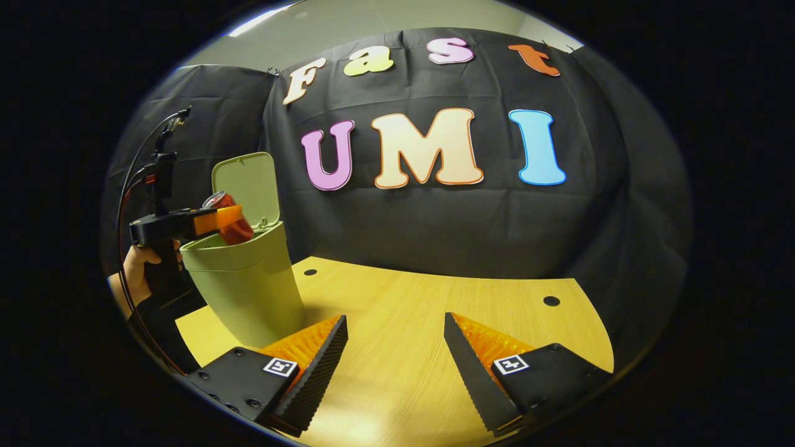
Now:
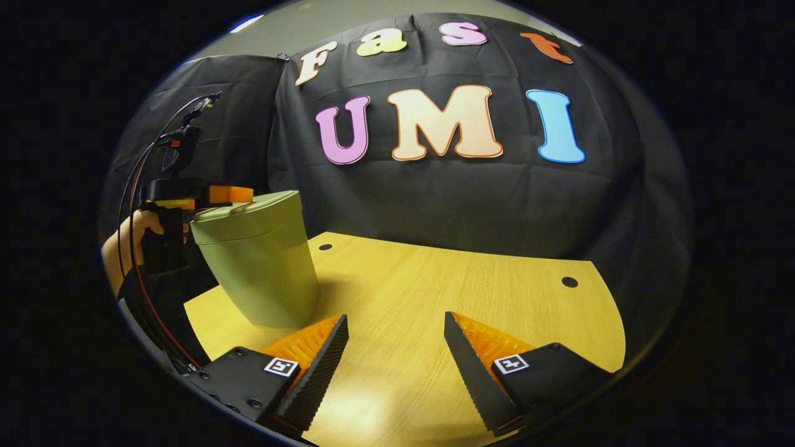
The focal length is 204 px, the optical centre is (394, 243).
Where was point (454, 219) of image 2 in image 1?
[436, 245]
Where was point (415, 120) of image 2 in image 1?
[398, 147]
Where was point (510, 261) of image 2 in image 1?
[492, 283]
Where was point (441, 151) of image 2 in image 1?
[422, 179]
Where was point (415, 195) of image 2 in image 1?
[398, 221]
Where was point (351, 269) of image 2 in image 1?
[336, 294]
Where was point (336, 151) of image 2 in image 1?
[321, 176]
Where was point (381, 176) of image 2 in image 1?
[365, 203]
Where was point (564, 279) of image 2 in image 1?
[546, 299]
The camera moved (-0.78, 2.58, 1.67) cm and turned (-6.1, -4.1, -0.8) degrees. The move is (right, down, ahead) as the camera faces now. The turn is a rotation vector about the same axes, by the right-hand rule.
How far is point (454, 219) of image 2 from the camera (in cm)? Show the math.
Same point in image 1: (436, 245)
Lens distortion: small
With the camera's turn undone = (436, 245) rotated by (6.1, 4.1, 0.8) degrees = (452, 224)
Shift in y = 224 - 219 = 5 px, too small to triangulate
Depth ≈ 64.1 cm
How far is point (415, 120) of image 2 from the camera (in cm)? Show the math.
Same point in image 1: (398, 147)
Lens distortion: too large to triangulate
Depth ≈ 54.8 cm
